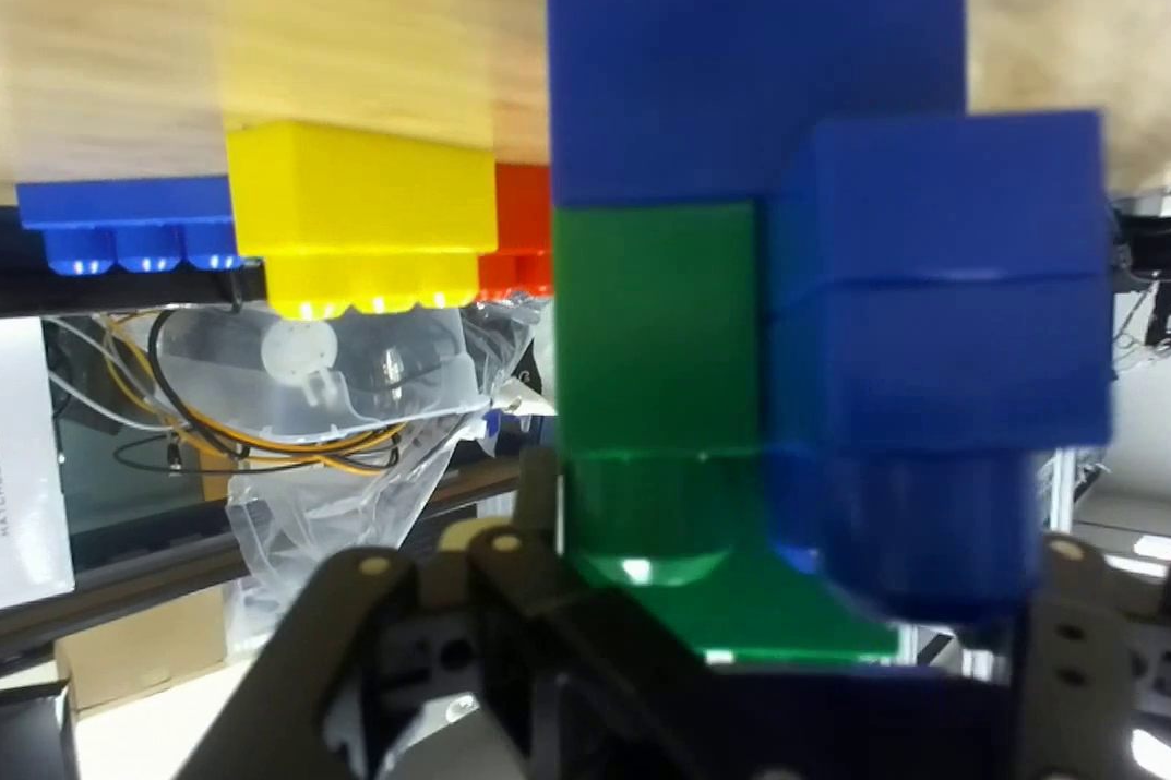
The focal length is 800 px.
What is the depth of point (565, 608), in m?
0.10
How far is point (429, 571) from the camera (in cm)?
12.1
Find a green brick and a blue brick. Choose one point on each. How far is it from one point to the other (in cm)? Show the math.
Green brick: at (655, 263), depth ≈ 12.9 cm
Blue brick: at (698, 78), depth ≈ 12.6 cm
Offset in the image plane ≈ 3.0 cm
Depth offset = 12.9 − 12.6 = 0.3 cm
Straight-line distance = √(offset in the image plane² + depth offset²) = √(3.0² + 0.3²) = 3.0 cm
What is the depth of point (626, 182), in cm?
12.8
